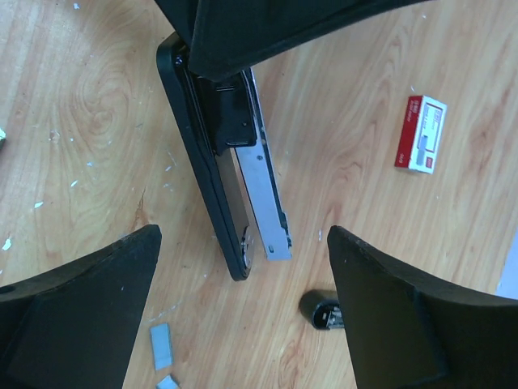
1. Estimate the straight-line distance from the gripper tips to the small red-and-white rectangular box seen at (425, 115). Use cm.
23.4 cm
